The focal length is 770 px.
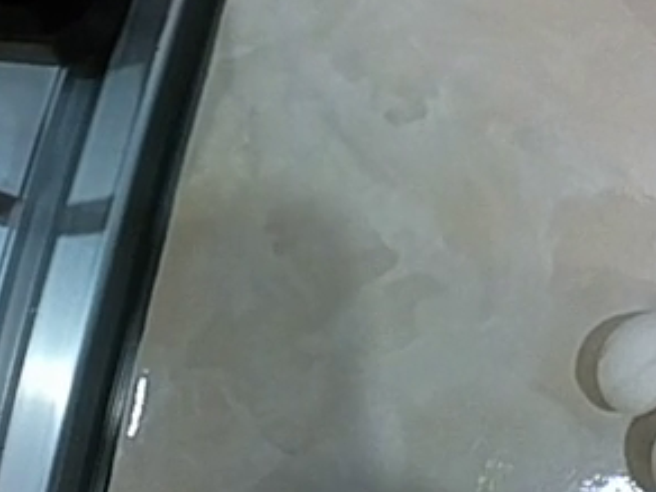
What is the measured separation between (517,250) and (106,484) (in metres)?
0.07

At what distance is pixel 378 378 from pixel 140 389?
0.118ft

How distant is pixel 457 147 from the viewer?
4.53 inches

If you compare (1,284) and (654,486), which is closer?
(654,486)

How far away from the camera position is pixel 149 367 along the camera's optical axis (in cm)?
11.3

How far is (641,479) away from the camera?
0.10 meters

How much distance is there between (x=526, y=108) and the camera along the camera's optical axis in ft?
0.38

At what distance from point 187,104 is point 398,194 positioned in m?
0.04

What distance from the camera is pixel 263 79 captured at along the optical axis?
0.12 m

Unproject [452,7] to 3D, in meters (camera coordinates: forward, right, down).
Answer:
(0.121, 0.021, -0.039)

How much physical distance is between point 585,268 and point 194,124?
0.215 feet

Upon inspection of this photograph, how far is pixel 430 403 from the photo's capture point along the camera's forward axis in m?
0.11

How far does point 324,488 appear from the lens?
10.6 cm

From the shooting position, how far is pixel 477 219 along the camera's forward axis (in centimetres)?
11.2

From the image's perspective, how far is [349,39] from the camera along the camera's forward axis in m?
0.12

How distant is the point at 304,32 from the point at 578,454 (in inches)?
3.10

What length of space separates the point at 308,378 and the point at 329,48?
0.173 ft

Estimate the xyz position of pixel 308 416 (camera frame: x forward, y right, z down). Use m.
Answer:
(0.109, -0.003, 0.025)

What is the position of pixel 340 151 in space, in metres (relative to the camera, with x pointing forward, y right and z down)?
(0.118, 0.002, -0.015)
